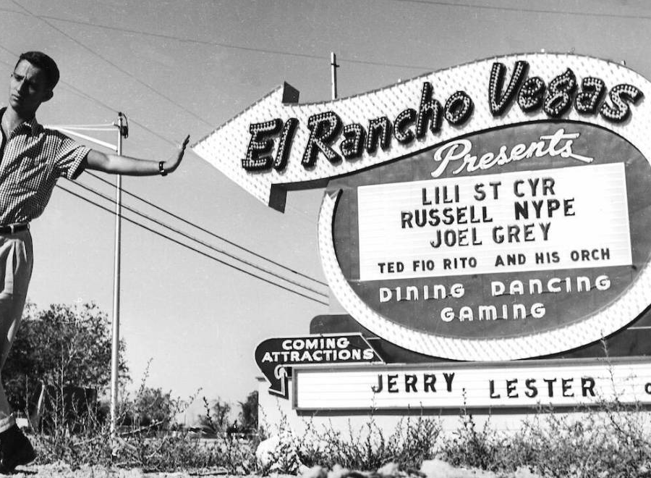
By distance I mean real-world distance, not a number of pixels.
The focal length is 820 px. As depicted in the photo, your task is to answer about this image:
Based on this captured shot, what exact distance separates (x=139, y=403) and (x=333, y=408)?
2.44 m

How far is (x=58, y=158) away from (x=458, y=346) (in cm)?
487

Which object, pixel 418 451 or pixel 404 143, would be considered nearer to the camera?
pixel 418 451

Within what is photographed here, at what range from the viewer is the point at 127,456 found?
5831 mm

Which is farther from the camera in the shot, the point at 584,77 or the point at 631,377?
the point at 584,77

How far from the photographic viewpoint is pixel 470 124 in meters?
9.02

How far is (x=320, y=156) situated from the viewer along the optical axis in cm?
954

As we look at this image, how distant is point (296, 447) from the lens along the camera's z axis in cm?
600

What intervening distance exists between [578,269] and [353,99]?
320cm

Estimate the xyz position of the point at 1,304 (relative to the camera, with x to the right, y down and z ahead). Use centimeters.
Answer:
(-182, 37, 459)

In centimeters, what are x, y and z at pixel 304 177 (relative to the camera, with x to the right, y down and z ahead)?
(-24, -71, 953)

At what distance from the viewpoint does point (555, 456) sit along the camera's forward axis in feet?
17.6

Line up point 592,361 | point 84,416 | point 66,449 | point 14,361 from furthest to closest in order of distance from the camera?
1. point 14,361
2. point 592,361
3. point 84,416
4. point 66,449

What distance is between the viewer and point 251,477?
177 inches

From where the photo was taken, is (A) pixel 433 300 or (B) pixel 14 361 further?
(B) pixel 14 361

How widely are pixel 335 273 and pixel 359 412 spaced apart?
4.96 feet

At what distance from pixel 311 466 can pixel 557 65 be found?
207 inches

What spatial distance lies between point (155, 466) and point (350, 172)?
4.54 metres

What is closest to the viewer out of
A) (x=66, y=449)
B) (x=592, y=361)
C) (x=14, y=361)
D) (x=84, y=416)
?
(x=66, y=449)

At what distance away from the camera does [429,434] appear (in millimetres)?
6366

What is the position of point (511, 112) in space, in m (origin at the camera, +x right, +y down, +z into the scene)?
(1.99, -1.36, 8.91)

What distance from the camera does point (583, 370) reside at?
8.08m

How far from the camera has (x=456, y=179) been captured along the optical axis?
8917 mm
